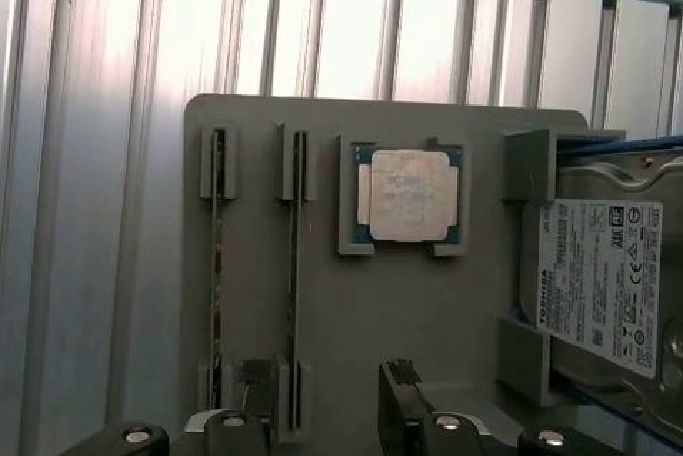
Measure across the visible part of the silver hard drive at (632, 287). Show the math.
Actual size ~ 10.2 cm
Edge pixels: (632, 142), (632, 415)
Apparent size = 415 - 142 = 273 px
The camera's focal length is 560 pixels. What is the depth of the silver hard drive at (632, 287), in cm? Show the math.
Distance from the camera = focal length * actual size / apparent size = 560 * 10.2 / 273 = 20.9 cm
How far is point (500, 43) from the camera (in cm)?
29.4
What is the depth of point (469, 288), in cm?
28.4
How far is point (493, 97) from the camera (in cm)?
29.4
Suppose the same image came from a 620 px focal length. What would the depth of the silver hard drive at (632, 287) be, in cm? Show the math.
Distance from the camera = focal length * actual size / apparent size = 620 * 10.2 / 273 = 23.2 cm
